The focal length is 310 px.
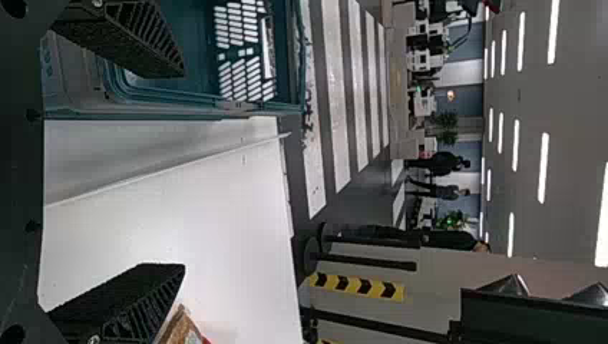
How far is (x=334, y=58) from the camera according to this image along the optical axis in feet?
10.85

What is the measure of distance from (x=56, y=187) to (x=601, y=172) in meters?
4.81

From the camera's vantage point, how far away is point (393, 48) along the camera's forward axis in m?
6.52

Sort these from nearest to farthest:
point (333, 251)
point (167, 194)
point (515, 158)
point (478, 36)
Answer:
point (167, 194), point (333, 251), point (515, 158), point (478, 36)

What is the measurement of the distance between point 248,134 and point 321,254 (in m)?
2.19

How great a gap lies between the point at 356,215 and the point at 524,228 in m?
4.66

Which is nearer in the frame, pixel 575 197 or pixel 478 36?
pixel 575 197

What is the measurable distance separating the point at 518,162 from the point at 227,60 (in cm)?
840.2

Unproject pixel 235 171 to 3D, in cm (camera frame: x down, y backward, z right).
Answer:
(0.1, -56.6, -12.4)

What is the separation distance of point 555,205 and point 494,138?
6.08m

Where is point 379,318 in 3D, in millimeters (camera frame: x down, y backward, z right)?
(1216, -2533, 615)

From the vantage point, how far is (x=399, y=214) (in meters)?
7.85

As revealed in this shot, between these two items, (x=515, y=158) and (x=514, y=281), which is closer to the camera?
(x=514, y=281)

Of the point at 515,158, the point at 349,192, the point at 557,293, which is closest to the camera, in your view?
the point at 557,293

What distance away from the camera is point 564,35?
15.024 ft

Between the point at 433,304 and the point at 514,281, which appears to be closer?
the point at 514,281

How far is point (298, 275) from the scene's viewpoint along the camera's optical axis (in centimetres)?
255.3

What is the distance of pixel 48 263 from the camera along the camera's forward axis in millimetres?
299

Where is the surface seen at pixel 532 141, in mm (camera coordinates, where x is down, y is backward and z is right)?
(-582, -6075, 4506)

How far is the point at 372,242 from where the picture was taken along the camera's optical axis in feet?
9.37

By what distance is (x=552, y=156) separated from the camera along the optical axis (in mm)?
5024

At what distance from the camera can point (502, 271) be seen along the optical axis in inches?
99.39

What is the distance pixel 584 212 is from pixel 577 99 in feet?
4.96
